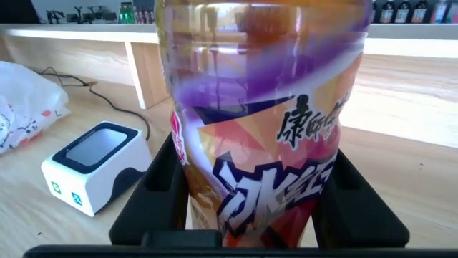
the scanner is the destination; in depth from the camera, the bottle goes farther
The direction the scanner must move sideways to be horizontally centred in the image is right.
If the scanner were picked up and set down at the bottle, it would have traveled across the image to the right.
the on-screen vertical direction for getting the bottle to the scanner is down
